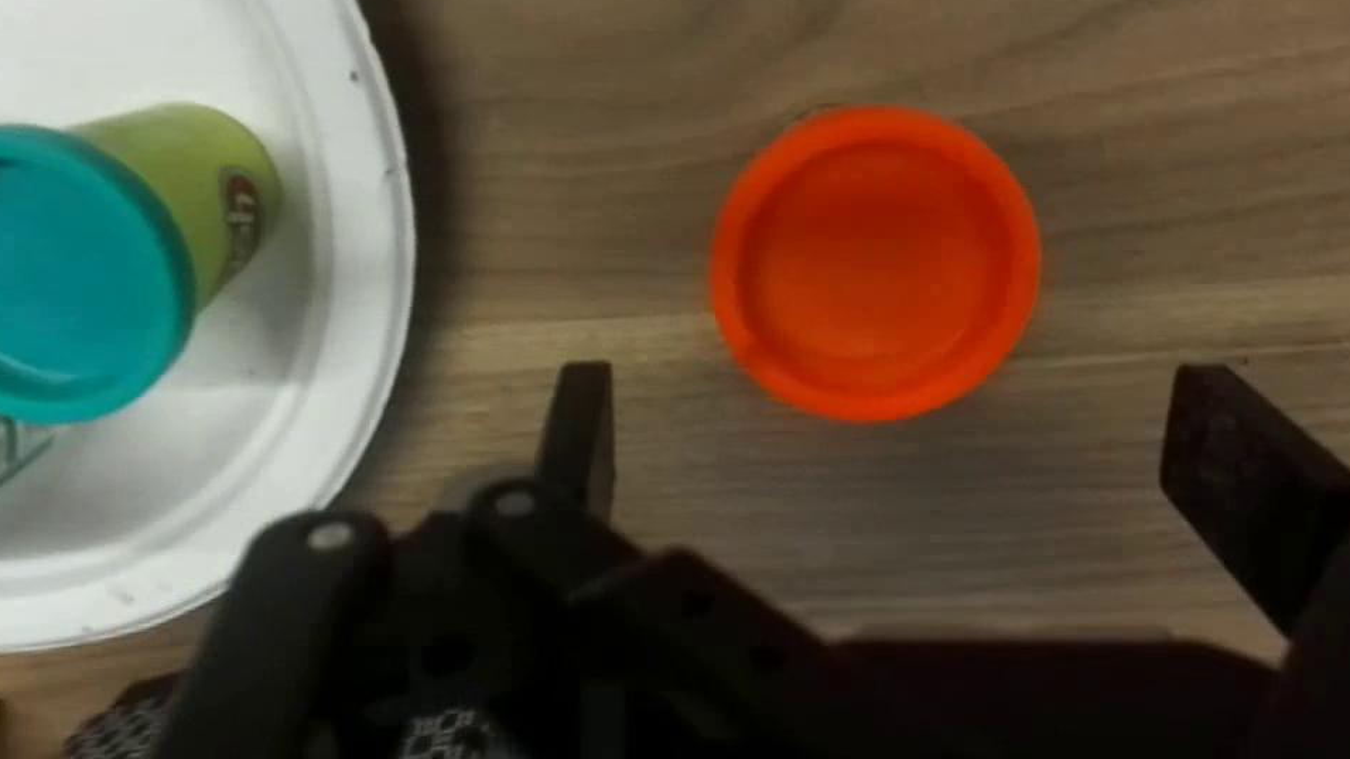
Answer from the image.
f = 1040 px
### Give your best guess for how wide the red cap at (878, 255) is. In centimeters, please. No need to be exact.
About 5 centimeters.

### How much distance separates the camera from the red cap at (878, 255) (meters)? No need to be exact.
About 0.17 meters.

